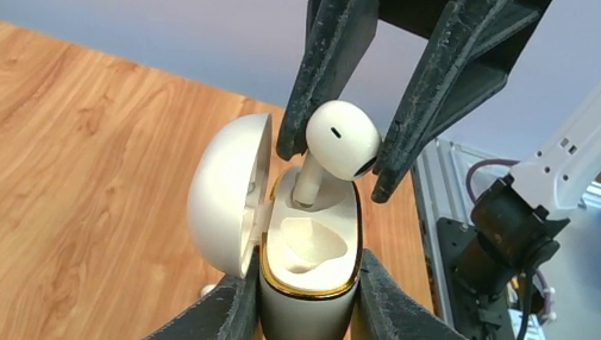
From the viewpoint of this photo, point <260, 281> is 111 millimeters away.
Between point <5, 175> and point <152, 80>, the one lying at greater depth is point <152, 80>.
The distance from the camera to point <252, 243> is 112 millimeters.
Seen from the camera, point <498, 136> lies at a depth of 855 millimeters.
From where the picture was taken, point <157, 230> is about 529 millimeters away.
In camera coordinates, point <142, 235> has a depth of 517 millimeters.
